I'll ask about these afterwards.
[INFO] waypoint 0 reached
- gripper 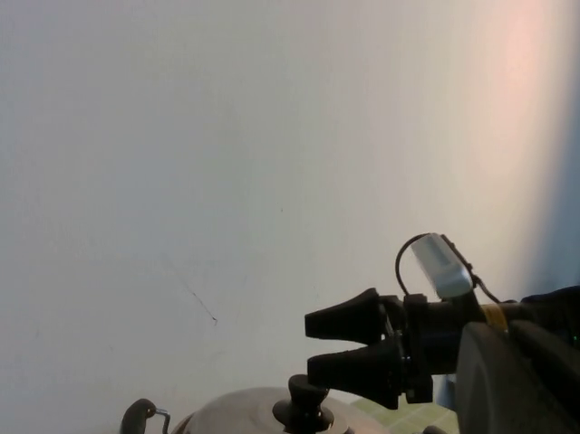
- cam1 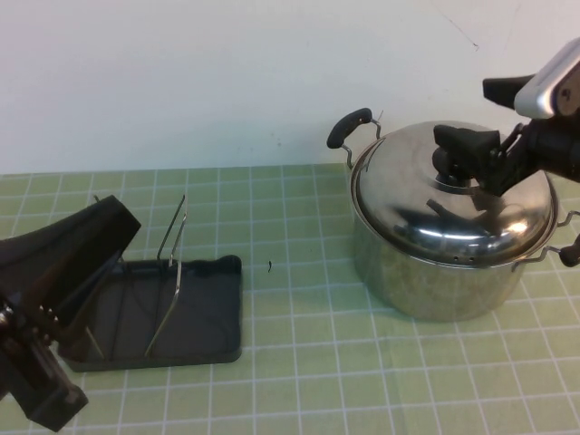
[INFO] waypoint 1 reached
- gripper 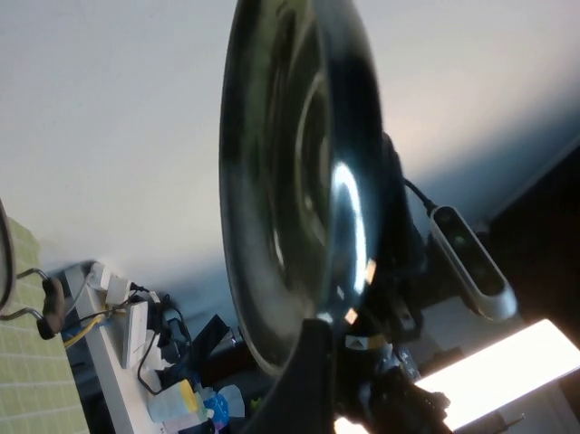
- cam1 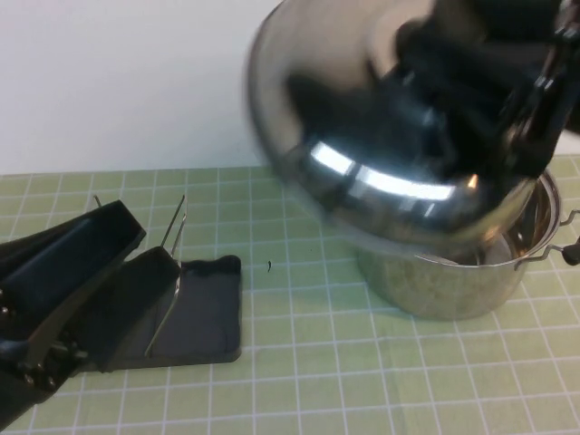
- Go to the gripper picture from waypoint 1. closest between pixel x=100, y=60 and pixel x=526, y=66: Pixel x=100, y=60.
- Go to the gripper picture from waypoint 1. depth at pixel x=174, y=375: 1.632 m.
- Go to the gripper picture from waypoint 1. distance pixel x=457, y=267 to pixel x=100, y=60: 0.530 m.
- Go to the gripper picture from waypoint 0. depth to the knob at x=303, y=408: 0.518 m.
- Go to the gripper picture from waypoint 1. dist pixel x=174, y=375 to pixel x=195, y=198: 0.763 m.
